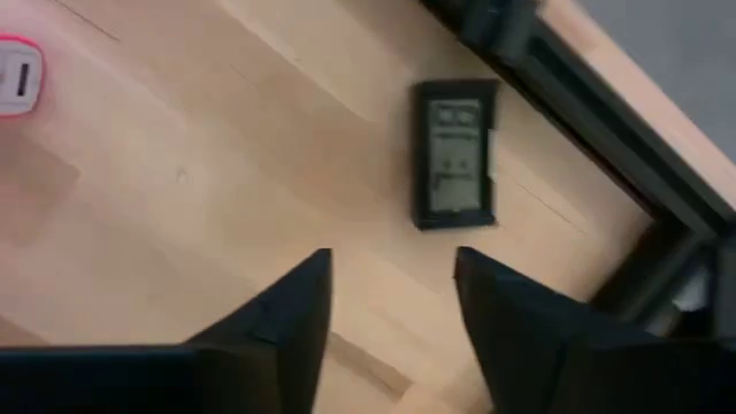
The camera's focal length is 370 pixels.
A string stretched from point 679,122 to point 123,131 would measure 263 mm.
The estimated depth of point 186,297 from the camera is 174 mm.
The distance between the lens and point 554,101 is 163 mm.
The distance from point 68,197 to point 554,101 is 215 mm.
Of point 679,122 and point 68,197, the camera is farther from point 679,122.
Measured from the camera, point 167,289 is 172 mm away.
